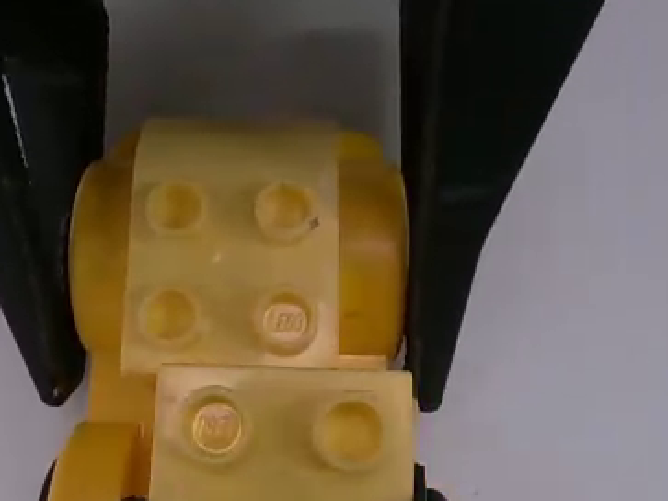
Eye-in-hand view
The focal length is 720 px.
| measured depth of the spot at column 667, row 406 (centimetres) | 14 |
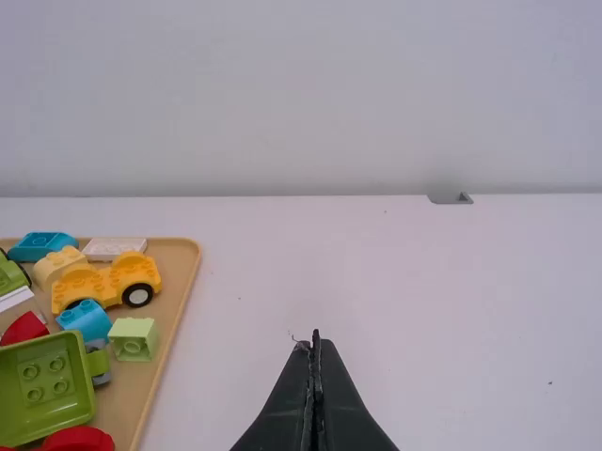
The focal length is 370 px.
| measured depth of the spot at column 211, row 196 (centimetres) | 56 |
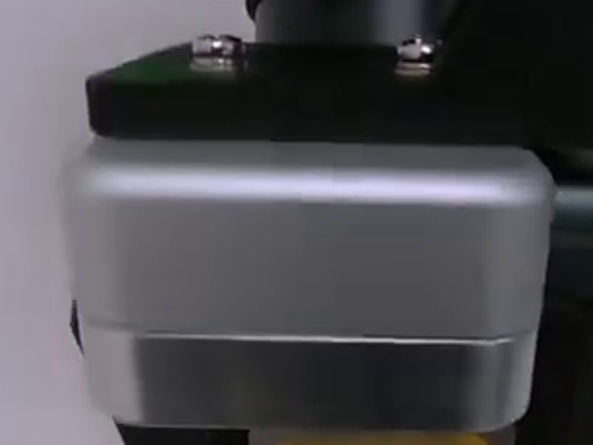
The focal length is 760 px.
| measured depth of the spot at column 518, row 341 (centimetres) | 8 |
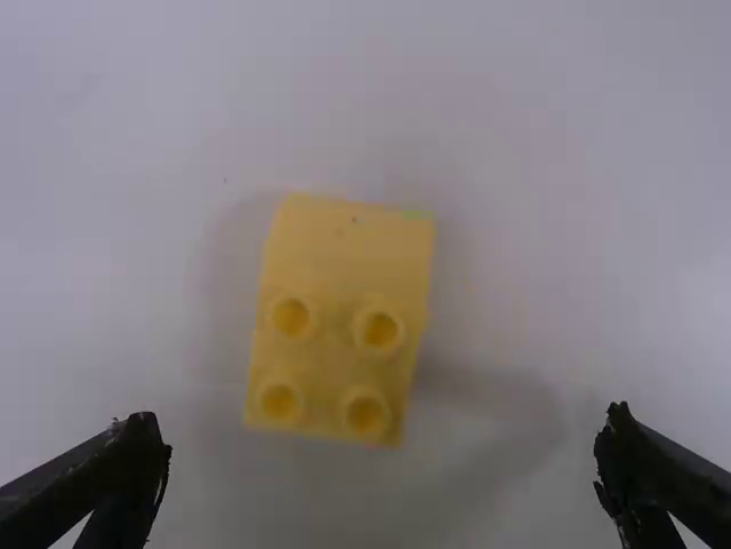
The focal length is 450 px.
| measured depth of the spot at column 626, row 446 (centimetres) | 8 |
